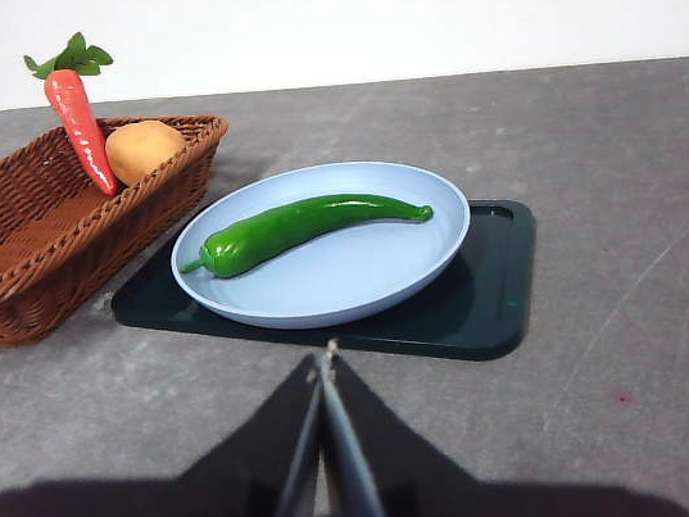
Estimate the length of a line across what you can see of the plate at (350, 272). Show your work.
Actual span ≈ 18.9 cm
Opposite edges: (174, 275), (469, 216)
Span in the image = √((469 - 174)² + (275 - 216)²) = 301 px
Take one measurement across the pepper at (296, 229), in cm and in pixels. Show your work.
Actual span ≈ 14.4 cm
Opposite edges: (199, 257), (398, 200)
Span in the image = √((398 - 199)² + (257 - 200)²) = 207 px
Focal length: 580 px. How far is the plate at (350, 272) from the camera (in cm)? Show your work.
Distance = focal length × actual span / span in the image = 580 × 18.9 / 301 = 36.4 cm
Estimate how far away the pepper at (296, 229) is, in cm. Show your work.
Distance = focal length × actual span / span in the image = 580 × 14.4 / 207 = 40.3 cm
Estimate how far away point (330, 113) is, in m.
0.673
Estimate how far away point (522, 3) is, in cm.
64.2
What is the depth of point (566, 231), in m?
0.384
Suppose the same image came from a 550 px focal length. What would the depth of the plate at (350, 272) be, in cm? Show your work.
Distance = focal length × actual span / span in the image = 550 × 18.9 / 301 = 34.5 cm
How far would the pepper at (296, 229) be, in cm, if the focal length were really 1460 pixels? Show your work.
Distance = focal length × actual span / span in the image = 1460 × 14.4 / 207 = 101.6 cm
